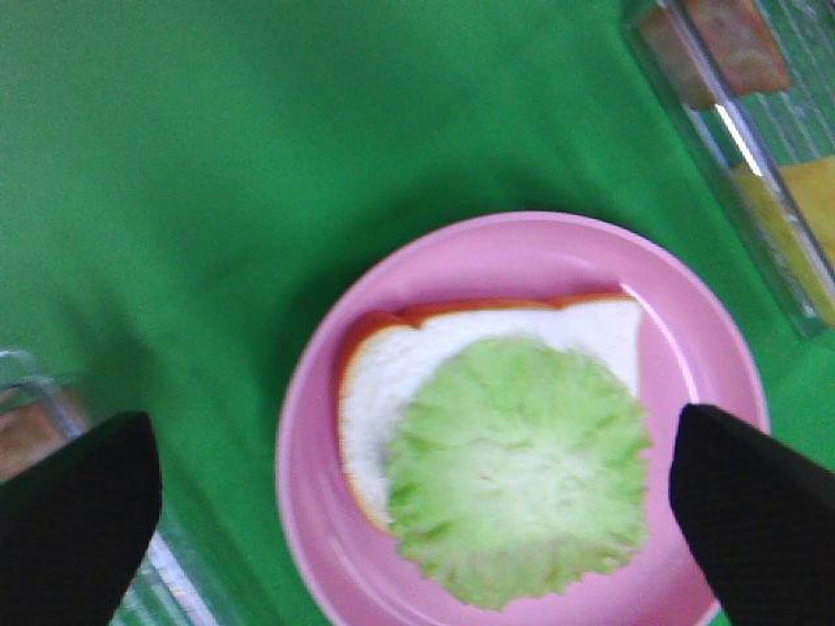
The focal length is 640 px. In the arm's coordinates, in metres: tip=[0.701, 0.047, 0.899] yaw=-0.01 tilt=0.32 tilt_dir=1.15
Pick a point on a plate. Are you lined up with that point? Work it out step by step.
Plate: at (519, 254)
Where the gripper would land: (361, 339)
Error right in the image ≈ 0.069 m
Error up in the image ≈ 0.035 m
Image right, in the arm's axes = (cos(yaw), sin(yaw)) = (cos(-0.01), sin(-0.01)) = (1.000, -0.010)
Image up, in the arm's axes = (-sin(yaw), cos(yaw)) = (0.010, 1.000)
Move = error right × image right + error up × image up = 0.069 × (1.000, -0.010) + 0.035 × (0.010, 1.000) = (0.069, 0.034) m
Goal = tip + move = (0.701, 0.047) + (0.069, 0.034) = (0.770, 0.081) m
Distance to move = √(0.069² + 0.034²) = 0.077 m
Lined up (within 0.02 m)? 0.077 ≥ 0.02, so no
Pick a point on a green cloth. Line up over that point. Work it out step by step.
Green cloth: at (213, 162)
Where the gripper would land: (361, 339)
Error right in the image ≈ -0.061 m
Error up in the image ≈ 0.070 m
Image right, in the arm's axes = (cos(yaw), sin(yaw)) = (cos(-0.01), sin(-0.01)) = (1.000, -0.010)
Image up, in the arm's axes = (-sin(yaw), cos(yaw)) = (0.010, 1.000)
Move = error right × image right + error up × image up = -0.061 × (1.000, -0.010) + 0.070 × (0.010, 1.000) = (-0.060, 0.071) m
Goal = tip + move = (0.701, 0.047) + (-0.060, 0.071) = (0.641, 0.118) m
Distance to move = √((-0.060)² + 0.071²) = 0.093 m
Lined up already (within 0.02 m)? 0.093 ≥ 0.02, so no
